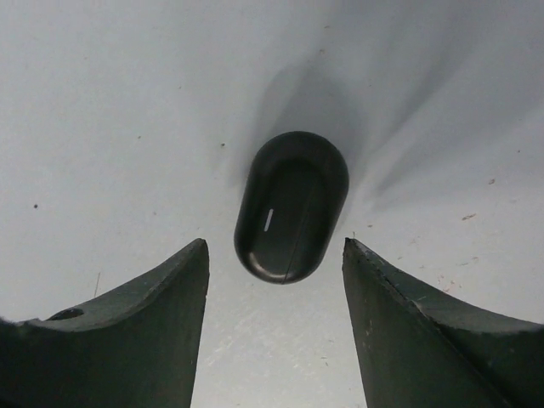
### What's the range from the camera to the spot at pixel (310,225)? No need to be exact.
143 mm

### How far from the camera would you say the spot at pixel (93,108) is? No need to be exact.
155 mm

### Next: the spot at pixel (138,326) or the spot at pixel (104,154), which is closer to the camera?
The spot at pixel (138,326)

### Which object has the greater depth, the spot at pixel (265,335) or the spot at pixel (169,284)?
The spot at pixel (265,335)

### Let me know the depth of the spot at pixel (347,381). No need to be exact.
204 mm

